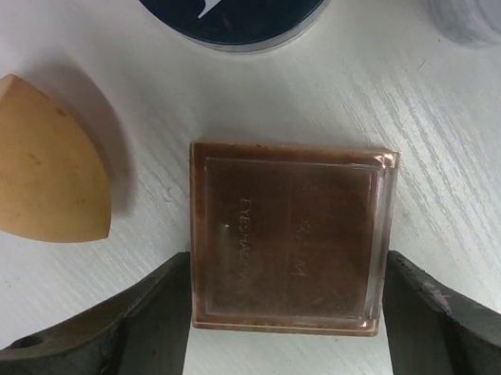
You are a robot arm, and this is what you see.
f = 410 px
Q: Grasp planning: width of the square brown compact, in m? A rough figure will do.
A: My estimate is 0.07 meters.
Q: depth from camera for the square brown compact
Answer in m. A rough figure will do.
A: Approximately 0.13 meters.
